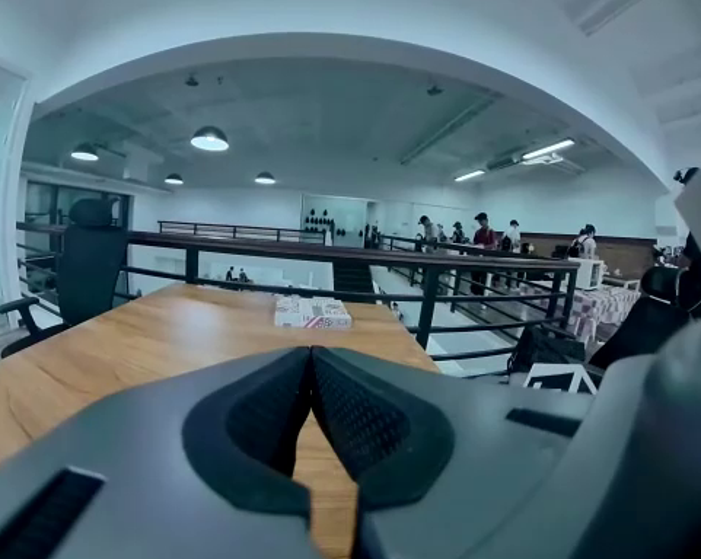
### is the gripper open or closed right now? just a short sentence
the gripper looks closed, with its fingertips touching.

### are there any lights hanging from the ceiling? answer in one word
yes

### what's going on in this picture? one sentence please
a gripper is held over a wooden table with a small patterned box on it, on an upper level with dark railings and some people in the background.

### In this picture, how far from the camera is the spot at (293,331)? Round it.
69 cm

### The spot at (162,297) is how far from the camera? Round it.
72 cm

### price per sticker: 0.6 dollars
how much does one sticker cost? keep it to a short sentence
one sticker costs 0.6 dollars.

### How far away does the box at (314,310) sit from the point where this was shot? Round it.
78 cm

